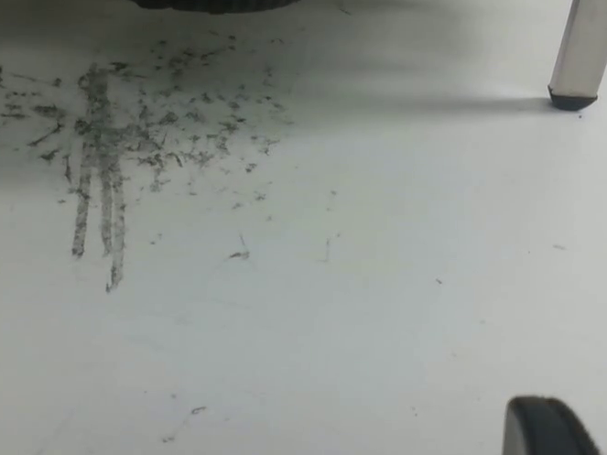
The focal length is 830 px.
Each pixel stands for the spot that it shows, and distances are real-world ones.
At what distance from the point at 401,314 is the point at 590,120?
6.27 inches

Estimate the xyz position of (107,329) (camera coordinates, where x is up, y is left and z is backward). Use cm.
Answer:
(-3.5, 6.7, -28.4)

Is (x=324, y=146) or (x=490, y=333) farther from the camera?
(x=324, y=146)

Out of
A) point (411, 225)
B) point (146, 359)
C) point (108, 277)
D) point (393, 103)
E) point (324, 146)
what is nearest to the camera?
point (146, 359)

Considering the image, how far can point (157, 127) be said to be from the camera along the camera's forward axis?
373 mm

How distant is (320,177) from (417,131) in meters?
0.057

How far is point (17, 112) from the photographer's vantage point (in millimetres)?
378

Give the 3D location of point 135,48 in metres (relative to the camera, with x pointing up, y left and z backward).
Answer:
(0.090, 0.085, -0.424)

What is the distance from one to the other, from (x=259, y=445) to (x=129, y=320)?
0.068 m

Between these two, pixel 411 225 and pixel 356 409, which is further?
pixel 411 225

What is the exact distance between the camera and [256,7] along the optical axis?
306mm

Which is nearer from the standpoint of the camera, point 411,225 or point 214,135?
point 411,225

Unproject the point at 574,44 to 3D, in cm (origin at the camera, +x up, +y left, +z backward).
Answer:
(8.1, -12.1, -37.6)

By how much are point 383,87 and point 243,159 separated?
0.292 ft

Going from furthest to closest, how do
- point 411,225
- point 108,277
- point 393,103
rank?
point 393,103, point 411,225, point 108,277

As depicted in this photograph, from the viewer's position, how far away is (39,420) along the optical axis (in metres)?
0.255

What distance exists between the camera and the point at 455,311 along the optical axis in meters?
0.297

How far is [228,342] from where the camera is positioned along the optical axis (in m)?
0.282

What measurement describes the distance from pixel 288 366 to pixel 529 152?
163mm

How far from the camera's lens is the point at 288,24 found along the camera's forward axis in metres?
0.449

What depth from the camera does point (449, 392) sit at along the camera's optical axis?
27.0 centimetres

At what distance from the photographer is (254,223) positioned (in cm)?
32.8

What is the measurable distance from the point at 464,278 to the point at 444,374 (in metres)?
0.048
